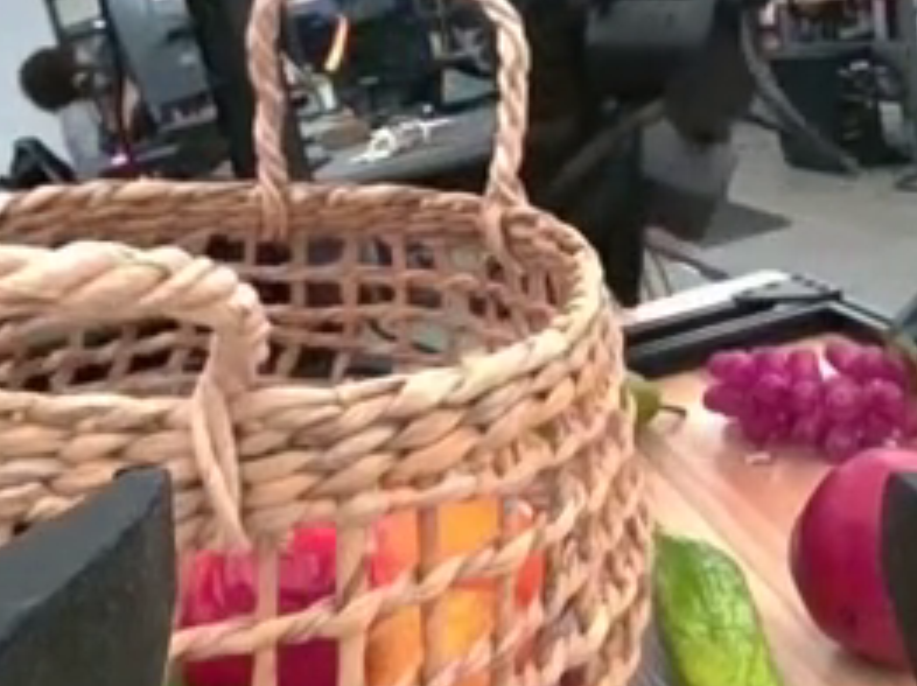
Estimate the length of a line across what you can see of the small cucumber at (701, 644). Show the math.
Physical size: about 3.8 cm
Edges: (666, 654), (764, 627)
Size in pixels = sqrt((764 - 666)^2 + (654 - 627)^2) = 102 px
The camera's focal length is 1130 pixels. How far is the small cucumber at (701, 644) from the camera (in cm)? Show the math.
Distance from the camera = focal length * physical size / size in pixels = 1130 * 3.8 / 102 = 42.1 cm
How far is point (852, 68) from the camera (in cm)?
502.5
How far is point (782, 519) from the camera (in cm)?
55.1
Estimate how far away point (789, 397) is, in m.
0.62
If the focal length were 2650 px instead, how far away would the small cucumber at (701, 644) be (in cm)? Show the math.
Distance from the camera = focal length * physical size / size in pixels = 2650 * 3.8 / 102 = 98.7 cm
